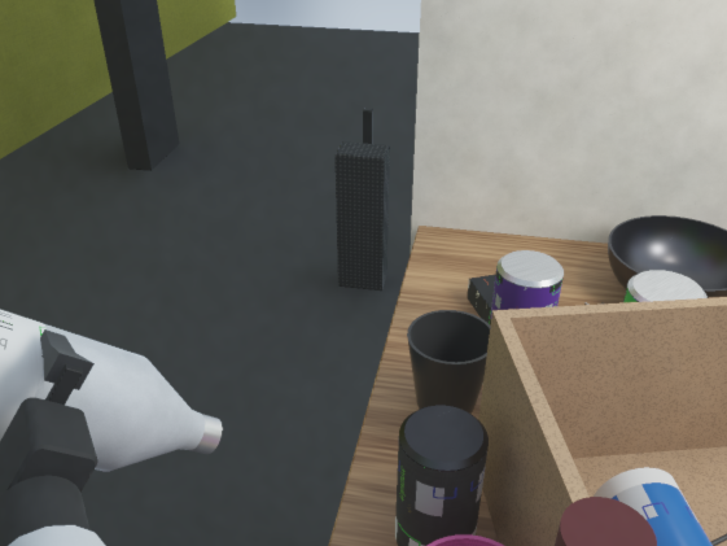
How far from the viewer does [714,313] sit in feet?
1.901

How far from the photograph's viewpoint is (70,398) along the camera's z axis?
46.7 centimetres

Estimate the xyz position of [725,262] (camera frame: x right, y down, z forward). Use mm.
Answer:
(449, -13, 891)

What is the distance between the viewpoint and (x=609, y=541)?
223 millimetres

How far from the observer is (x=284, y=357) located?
1.995 metres

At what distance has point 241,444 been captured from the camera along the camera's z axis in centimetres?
171.8

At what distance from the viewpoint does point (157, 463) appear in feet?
5.466

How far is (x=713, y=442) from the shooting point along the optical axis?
666 mm

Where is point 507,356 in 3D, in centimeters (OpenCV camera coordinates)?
(10.7, 6.2, 53.3)

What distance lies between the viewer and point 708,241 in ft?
2.987

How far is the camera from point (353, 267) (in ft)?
7.351
